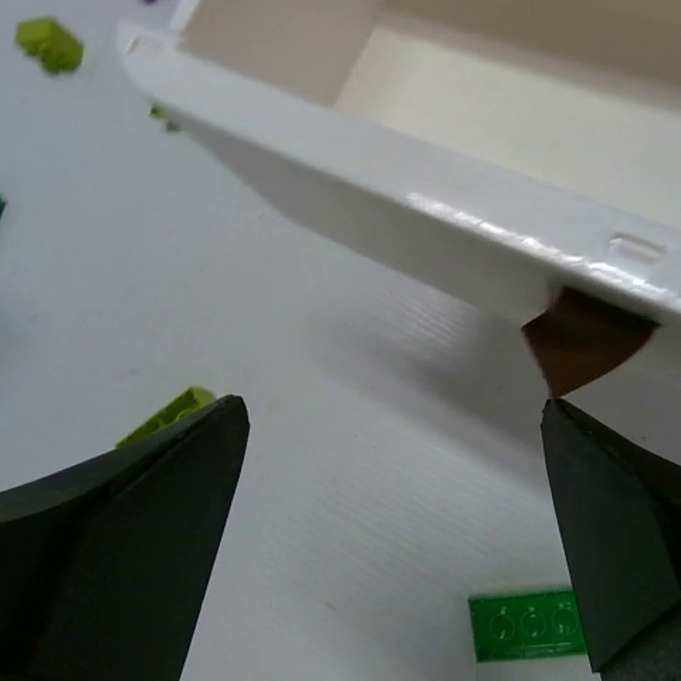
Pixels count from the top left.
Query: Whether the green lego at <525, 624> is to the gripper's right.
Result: yes
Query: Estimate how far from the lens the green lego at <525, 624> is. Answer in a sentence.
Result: That's 0.286 meters.
